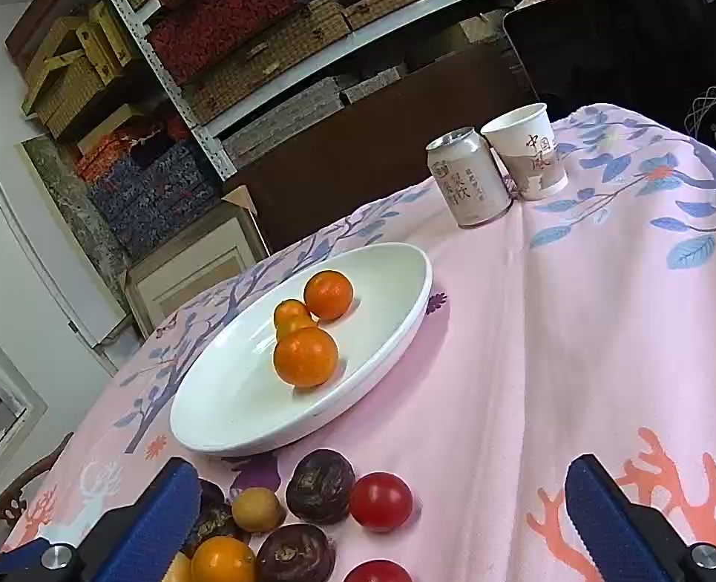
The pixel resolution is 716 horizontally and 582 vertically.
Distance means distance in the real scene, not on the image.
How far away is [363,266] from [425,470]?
0.251 metres

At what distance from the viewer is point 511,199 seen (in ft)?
1.457

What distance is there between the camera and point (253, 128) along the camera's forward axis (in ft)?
4.279

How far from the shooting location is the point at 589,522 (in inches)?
3.42

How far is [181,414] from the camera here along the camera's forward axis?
0.363 meters

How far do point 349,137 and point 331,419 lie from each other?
105.1cm

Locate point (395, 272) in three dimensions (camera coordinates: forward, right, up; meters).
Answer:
(0.400, 0.032, 0.016)

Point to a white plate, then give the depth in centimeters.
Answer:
[234, 413], 36.6 centimeters

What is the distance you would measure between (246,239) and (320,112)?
0.431 metres

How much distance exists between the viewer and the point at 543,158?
0.401m

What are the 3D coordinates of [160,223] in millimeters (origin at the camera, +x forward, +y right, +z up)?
(1562, -723, 256)

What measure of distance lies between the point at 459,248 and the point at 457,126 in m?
0.809

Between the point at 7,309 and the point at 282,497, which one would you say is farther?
the point at 7,309

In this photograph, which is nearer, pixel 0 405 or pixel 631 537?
pixel 631 537

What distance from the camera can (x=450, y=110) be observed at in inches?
43.57

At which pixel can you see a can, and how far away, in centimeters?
(467, 182), 42.6 centimeters

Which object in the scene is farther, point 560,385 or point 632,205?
point 632,205

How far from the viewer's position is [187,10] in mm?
1020

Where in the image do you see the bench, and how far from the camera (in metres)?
(642, 346), 0.194 metres

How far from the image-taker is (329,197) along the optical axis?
4.192ft
